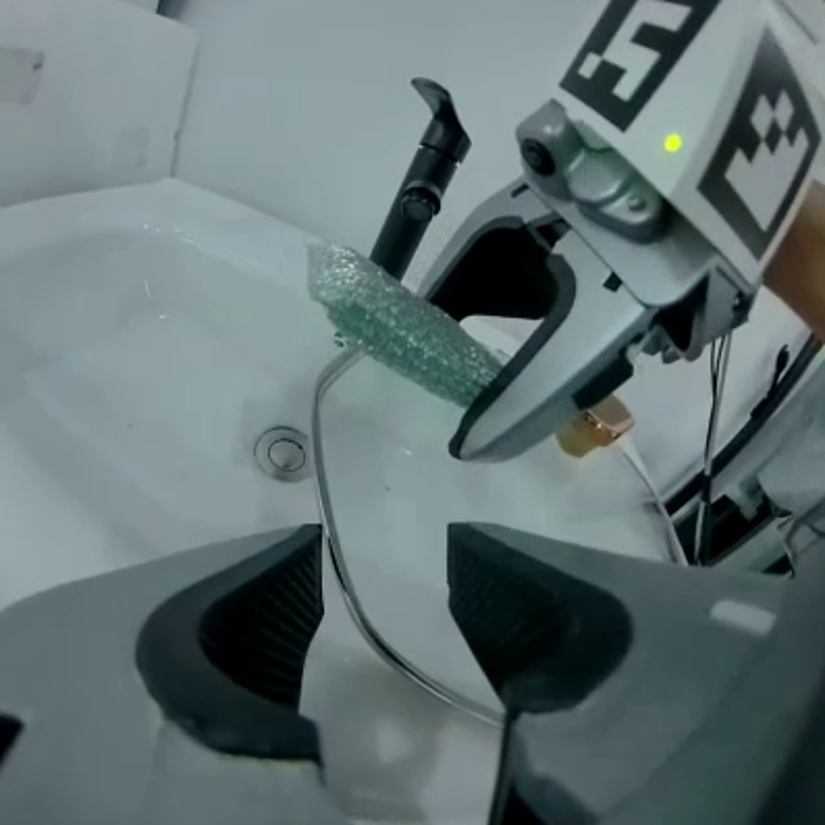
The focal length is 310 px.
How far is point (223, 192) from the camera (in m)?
0.39
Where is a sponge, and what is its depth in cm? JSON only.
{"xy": [400, 327], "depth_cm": 11.0}
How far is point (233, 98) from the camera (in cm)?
32.6
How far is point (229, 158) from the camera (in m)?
0.37
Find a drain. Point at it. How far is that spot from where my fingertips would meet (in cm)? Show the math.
Where the fingertips would meet: pixel (408, 519), depth ~ 11.0 cm
Drain: pixel (283, 449), depth ~ 28.2 cm
Ahead = object depth - fingertip depth = 28.2 - 11.0 = 17.2 cm
Right of the fingertips ~ -10.5 cm
Down from the fingertips ~ 1.7 cm
Straight-line distance = sqrt(ahead**2 + right**2 + down**2) = sqrt(17.2**2 + (-10.5)**2 + 1.7**2) = 20.2 cm
